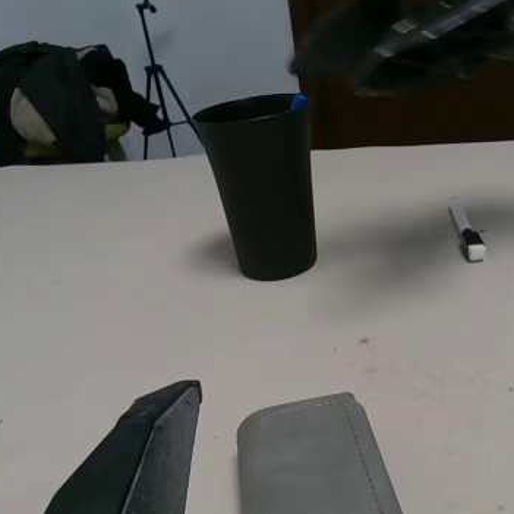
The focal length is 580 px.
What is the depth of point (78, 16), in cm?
198.9
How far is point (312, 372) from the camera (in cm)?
31.6
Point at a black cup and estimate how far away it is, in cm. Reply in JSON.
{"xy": [257, 141], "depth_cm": 35.4}
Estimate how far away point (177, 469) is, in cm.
10.4
